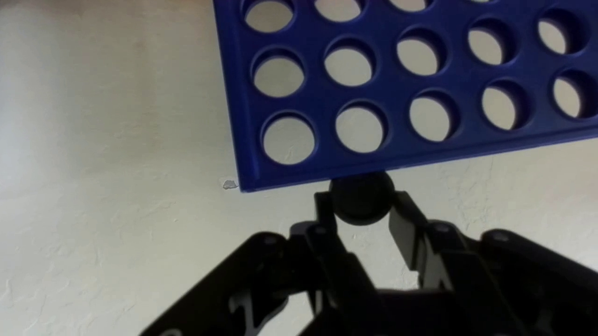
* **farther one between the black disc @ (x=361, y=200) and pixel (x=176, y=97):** pixel (x=176, y=97)
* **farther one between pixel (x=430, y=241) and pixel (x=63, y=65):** pixel (x=63, y=65)
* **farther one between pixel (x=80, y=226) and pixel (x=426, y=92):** pixel (x=80, y=226)
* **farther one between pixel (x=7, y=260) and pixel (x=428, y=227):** pixel (x=7, y=260)
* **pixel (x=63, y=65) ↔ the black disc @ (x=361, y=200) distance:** 0.33 m
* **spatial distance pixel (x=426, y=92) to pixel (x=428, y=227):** 0.07 m
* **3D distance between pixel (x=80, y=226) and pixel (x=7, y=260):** 0.06 m
